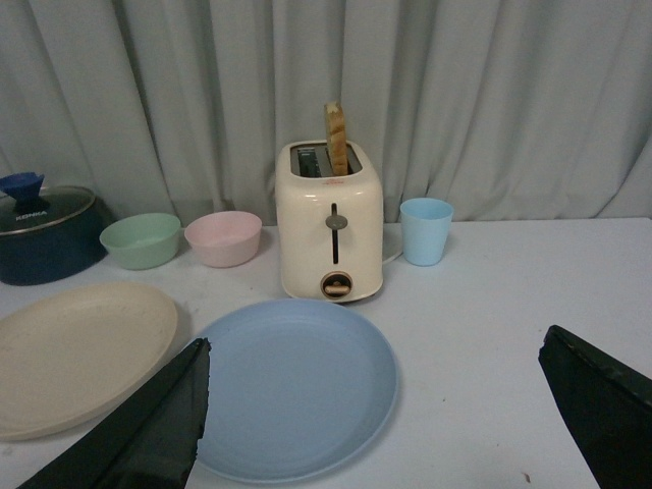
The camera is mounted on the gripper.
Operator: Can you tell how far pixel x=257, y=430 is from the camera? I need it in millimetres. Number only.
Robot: 376
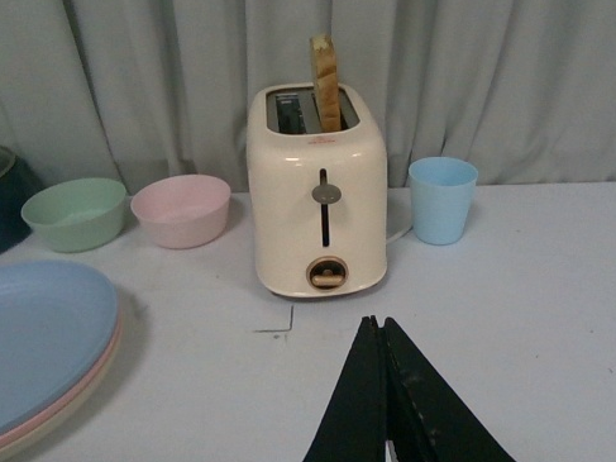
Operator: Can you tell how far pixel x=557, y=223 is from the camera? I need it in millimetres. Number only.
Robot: 621
